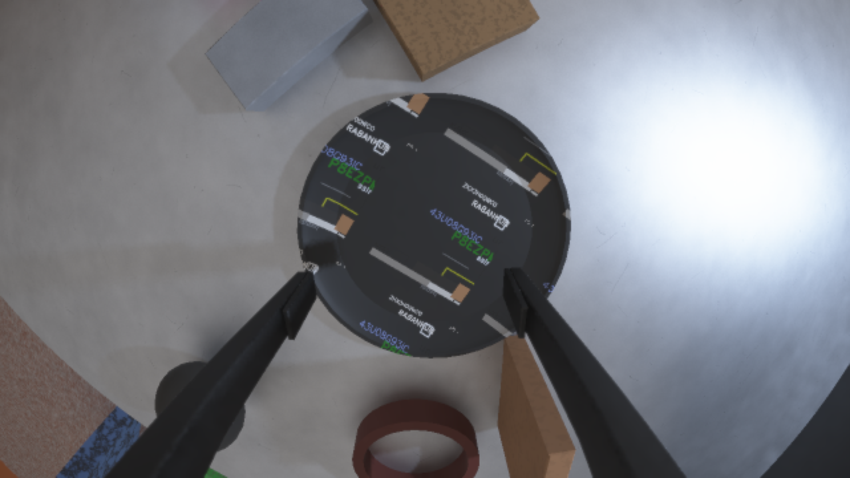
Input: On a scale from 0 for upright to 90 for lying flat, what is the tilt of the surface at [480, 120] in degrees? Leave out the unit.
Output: 64
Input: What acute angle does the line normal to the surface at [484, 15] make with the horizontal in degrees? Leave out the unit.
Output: 90
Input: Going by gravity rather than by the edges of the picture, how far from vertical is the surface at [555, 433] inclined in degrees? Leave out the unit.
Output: 0
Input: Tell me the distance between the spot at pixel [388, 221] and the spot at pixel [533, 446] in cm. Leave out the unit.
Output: 14
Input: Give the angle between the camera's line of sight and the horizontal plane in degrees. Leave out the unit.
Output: 74
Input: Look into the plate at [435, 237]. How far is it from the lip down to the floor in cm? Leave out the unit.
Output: 1
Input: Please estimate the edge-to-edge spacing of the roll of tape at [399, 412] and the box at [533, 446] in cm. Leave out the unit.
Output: 2
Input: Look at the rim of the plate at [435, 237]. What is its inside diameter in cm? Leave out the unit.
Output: 15
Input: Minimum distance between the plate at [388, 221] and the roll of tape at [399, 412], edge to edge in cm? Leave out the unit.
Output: 4
